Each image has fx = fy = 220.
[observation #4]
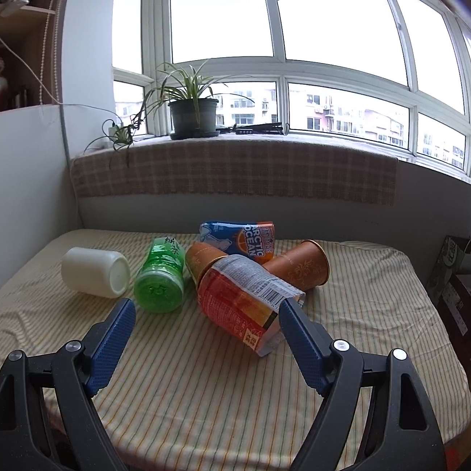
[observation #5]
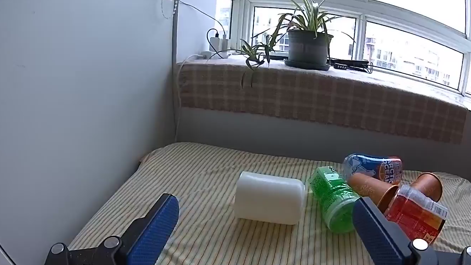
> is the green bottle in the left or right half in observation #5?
Right
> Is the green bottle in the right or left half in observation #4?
Left
